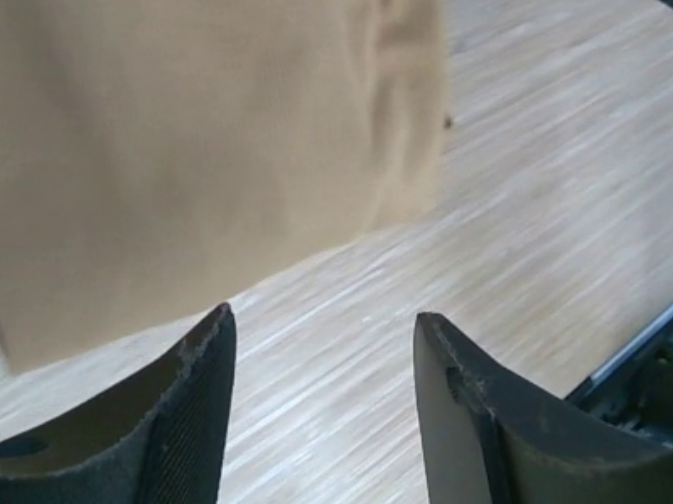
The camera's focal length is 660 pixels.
- Distance of pixel (533, 326) relative to pixel (353, 103) in inches? A rough figure will do. Answer in a sentence.
- Pixel (533, 326) lies at a distance from pixel (353, 103) of about 9in.
- Which has the larger depth value, pixel (533, 326) or pixel (442, 235)? Answer in a sentence.
- In terms of distance to the camera, between pixel (533, 326) and pixel (442, 235) the larger belongs to pixel (533, 326).
- How far apart are pixel (51, 95) and pixel (34, 402) in real space, point to point in inches? A rough figure will do. Answer in a sentence.
- The vector from pixel (51, 95) to pixel (34, 402) has a length of 4in.
- I'd like the distance from the camera to pixel (34, 402). Report lengths in inches. A rough figure will do. Answer in a sentence.
- The estimated depth of pixel (34, 402) from the camera is 8in.
- Work out which of pixel (22, 233) and pixel (505, 248) is closer to the camera. Answer in a sentence.
- Of pixel (22, 233) and pixel (505, 248), the shallower in depth is pixel (22, 233).
- Compute the depth of pixel (51, 95) in camera coordinates. Report lengths in inches. A rough figure will do. Answer in a sentence.
- In camera coordinates, pixel (51, 95) has a depth of 7in.
- Is distance camera to pixel (353, 103) smaller than 10in?
- yes
- Distance from pixel (505, 248) to pixel (22, 233) in inches? A rough figure will do. Tell me briefly.
- Straight-line distance, pixel (22, 233) to pixel (505, 248): 9in.
